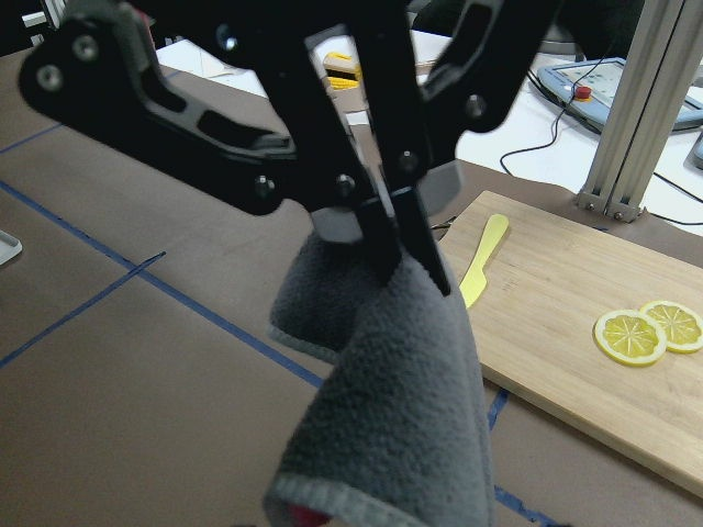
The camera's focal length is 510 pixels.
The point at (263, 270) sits 561 mm from the camera.
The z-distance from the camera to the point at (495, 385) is 442 mm.
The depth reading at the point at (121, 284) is 553 mm.
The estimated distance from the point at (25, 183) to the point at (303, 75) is 737 mm.
